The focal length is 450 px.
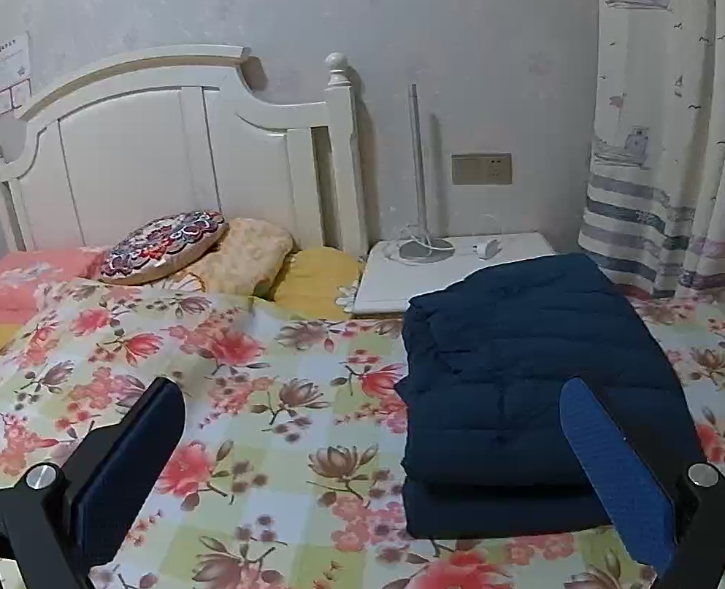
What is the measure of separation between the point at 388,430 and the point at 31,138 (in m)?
1.728

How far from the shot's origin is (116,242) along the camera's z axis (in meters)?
1.463

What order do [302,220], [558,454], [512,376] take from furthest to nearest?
1. [302,220]
2. [512,376]
3. [558,454]

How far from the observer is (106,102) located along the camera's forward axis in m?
1.224

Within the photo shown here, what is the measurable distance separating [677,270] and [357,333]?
0.682 meters

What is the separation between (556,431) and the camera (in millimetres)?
303

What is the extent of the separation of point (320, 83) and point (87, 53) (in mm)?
884

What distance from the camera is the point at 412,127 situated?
1.197 metres

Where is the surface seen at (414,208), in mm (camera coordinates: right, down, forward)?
(155, -257, 1325)

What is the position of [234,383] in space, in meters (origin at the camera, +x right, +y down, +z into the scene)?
(-0.163, 0.116, 0.554)

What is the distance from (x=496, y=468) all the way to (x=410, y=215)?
1.098 m

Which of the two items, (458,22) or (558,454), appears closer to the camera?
(558,454)

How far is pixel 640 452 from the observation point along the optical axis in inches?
2.92

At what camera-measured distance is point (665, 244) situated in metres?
0.769

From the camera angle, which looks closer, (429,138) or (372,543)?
(372,543)

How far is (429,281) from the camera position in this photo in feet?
3.642

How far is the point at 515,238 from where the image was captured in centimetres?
128.0

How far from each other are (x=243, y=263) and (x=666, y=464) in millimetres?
1113

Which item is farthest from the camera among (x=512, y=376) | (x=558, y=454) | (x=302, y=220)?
(x=302, y=220)

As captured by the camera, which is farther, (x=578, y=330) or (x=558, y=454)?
(x=578, y=330)

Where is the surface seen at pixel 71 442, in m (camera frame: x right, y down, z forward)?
(-0.310, 0.166, 0.390)

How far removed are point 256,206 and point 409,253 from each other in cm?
49.2

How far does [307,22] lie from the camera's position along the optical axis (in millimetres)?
1103
